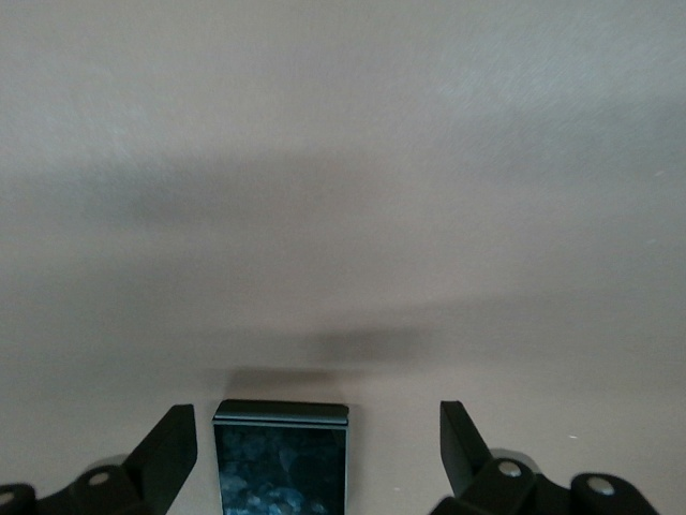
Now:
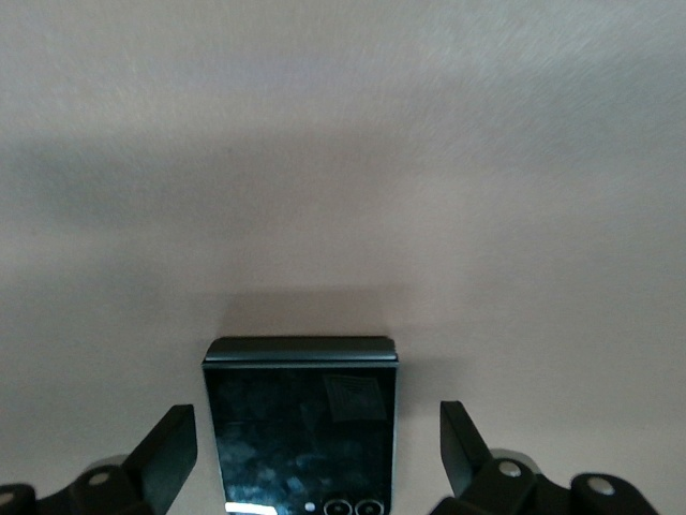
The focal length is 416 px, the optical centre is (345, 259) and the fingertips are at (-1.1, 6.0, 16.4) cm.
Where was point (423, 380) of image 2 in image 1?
[371, 437]
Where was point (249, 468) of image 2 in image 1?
[241, 495]
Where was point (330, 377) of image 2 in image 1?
[300, 434]
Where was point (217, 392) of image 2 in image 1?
[221, 440]
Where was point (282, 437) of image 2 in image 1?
[266, 474]
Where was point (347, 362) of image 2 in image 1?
[313, 424]
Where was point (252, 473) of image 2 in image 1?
[243, 499]
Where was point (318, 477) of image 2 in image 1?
[291, 505]
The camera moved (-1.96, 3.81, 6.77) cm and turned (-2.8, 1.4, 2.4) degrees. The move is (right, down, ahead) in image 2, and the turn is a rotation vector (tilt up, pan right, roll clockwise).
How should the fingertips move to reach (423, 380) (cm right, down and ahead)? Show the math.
Match in image 1: (371, 437)
Lens distortion: small
With the camera's turn undone = (371, 437) rotated by (2.8, -1.4, -2.4) degrees = (367, 412)
Disparity in x = 367 − 423 = -56 px
Pixels from centre = 367 − 345 = 22 px
Depth = (focal length × move right − pixels from centre × move ahead) ÷ disparity = (416 × (-1.96) − 22 × 6.77) ÷ (-56) = (-815.36 − 148.94) ÷ (-56) = -964.3 ÷ (-56) = 17.2 cm
Right of the camera = (x − centre x) × depth ÷ focal length = (423 − 345) × 17.2 ÷ 416 = 3.2 cm
Down from the camera = (y − centre y) × depth ÷ focal length = (380 − 259) × 17.2 ÷ 416 = 5.0 cm
Offset = (right, down, depth) − fingertips = (3.2, 5.0, 17.2) − (-1.1, 6.0, 16.4) = (4.3, -1.0, 0.8) cm
Between the fingers? maybe
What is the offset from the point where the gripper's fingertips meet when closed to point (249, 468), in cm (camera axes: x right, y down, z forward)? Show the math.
Match in image 1: (241, 495)
Lens distortion: small
With the camera's turn undone = (241, 495) rotated by (2.8, -1.4, -2.4) degrees = (242, 474)
Disparity in x = 242 − 249 = -7 px, too small to triangulate
Depth ≈ 16.2 cm
Right of the camera = (x − centre x) × depth ÷ focal length = (249 − 345) × 16.2 ÷ 416 = -3.7 cm
Down from the camera = (y − centre y) × depth ÷ focal length = (468 − 259) × 16.2 ÷ 416 = 8.1 cm
Offset = (right, down, depth) − fingertips = (-3.7, 8.1, 16.2) − (-1.1, 6.0, 16.4) = (-2.6, 2.1, -0.2) cm
Between the fingers? no
